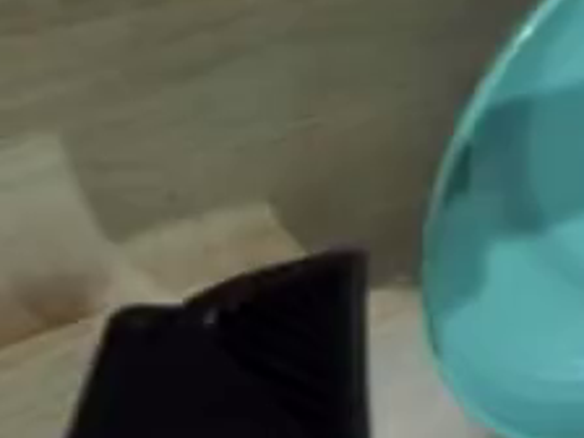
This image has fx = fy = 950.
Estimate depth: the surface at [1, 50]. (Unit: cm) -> 26.2cm.
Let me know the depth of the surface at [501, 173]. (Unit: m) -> 0.253m.
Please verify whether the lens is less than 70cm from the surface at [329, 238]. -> Yes.
